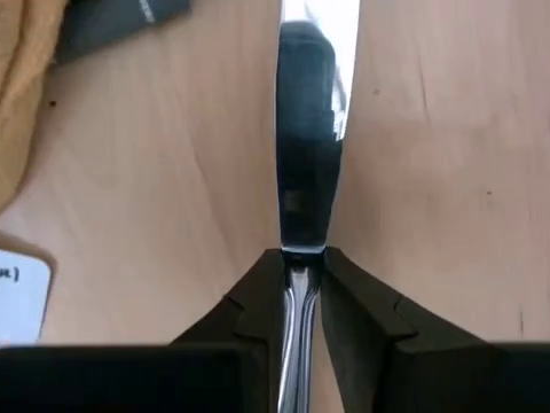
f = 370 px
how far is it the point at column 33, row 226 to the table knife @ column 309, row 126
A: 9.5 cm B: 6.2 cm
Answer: A: 9.5 cm
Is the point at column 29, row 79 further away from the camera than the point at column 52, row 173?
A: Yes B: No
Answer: B: No
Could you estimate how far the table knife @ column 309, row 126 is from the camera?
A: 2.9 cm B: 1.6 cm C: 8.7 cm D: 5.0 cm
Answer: C: 8.7 cm
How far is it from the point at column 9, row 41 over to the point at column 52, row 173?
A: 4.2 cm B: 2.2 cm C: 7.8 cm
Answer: A: 4.2 cm
